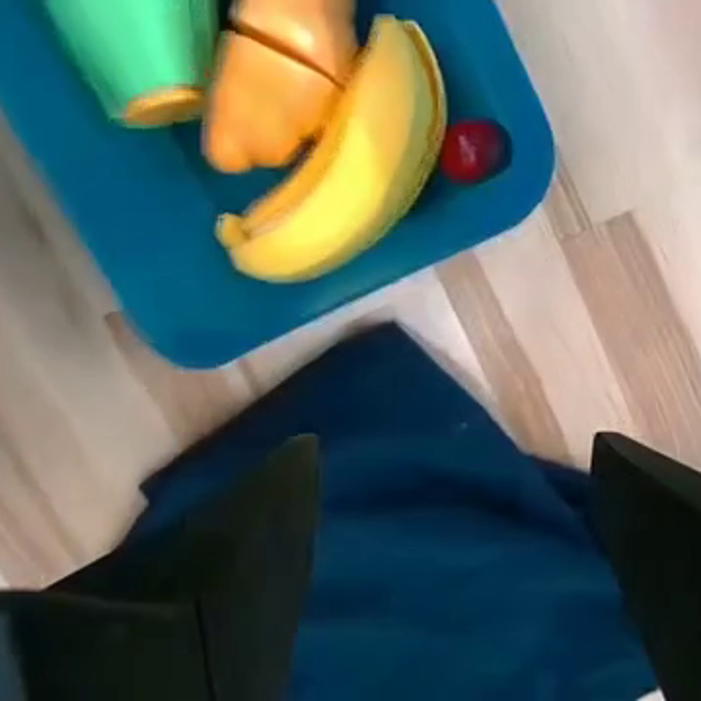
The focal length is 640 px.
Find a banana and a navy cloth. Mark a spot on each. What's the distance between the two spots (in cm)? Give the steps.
Banana: pixel (345, 195), depth ≈ 19.3 cm
Navy cloth: pixel (462, 606), depth ≈ 26.6 cm
Gap across the image ≈ 16.0 cm
Depth gap = 26.6 - 19.3 = 7.3 cm
Straight-line distance = √(gap across the image² + depth gap²) = √(16.0² + 7.3²) = 17.6 cm
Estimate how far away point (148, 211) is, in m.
0.202
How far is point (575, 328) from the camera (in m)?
0.230
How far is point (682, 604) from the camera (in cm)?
7.7
